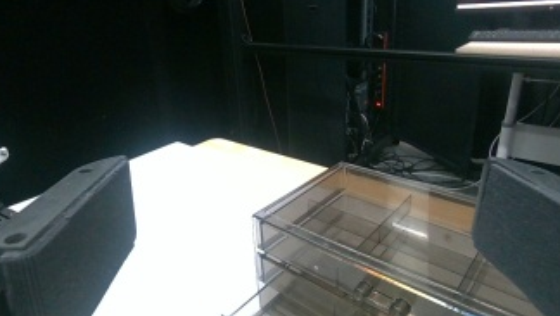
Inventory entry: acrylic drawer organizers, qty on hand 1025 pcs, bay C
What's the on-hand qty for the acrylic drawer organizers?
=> The on-hand quantity is 1025 pcs.
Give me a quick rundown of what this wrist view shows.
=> A clear plastic organizer with compartments sits on a brightly lit table, with a dark gripper finger at each side of the frame. The background is dark, with tangled cables, a metal frame and a small red light.
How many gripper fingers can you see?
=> Two gripper fingers are visible.
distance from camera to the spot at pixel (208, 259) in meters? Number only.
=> 0.41
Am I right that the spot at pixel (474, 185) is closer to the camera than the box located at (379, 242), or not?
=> No.
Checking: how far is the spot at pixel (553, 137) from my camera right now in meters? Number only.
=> 1.47
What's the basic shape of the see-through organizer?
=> It's a rectangular box.
